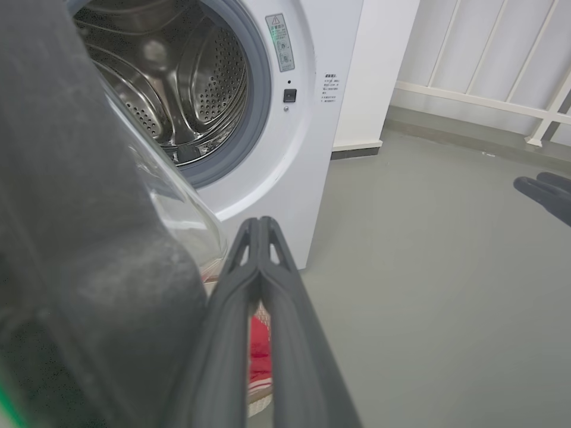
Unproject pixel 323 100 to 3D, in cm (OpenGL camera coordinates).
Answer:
(6.4, 19.4, -49.6)

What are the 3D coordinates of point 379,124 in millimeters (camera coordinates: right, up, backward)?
(432, 416, -1357)

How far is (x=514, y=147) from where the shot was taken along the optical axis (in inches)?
64.59

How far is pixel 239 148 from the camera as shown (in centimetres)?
51.9

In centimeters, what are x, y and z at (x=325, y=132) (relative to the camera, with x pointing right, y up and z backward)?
(7.3, 15.1, -53.8)

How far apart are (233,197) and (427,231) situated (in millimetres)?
739

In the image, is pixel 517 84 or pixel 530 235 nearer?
pixel 530 235

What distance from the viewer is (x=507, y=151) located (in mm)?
1609

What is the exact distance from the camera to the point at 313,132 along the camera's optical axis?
20.81 inches

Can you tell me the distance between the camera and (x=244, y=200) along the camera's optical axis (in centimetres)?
58.0

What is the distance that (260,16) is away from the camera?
400 millimetres

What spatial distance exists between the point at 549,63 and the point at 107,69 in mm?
2082

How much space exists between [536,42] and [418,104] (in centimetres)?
64.0

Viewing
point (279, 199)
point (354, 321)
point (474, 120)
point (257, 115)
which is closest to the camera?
point (257, 115)

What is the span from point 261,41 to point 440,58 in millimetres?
1716

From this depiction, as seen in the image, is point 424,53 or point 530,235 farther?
point 424,53

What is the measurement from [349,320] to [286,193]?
1.166 feet

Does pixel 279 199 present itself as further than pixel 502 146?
No

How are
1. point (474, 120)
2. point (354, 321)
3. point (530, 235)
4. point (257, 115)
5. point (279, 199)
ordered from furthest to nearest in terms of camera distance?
1. point (474, 120)
2. point (530, 235)
3. point (354, 321)
4. point (279, 199)
5. point (257, 115)

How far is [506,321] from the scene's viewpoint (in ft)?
2.467

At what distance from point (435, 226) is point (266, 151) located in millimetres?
764

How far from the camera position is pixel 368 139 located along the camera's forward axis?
4.537 feet

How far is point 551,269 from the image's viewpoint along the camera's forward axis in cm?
91.1
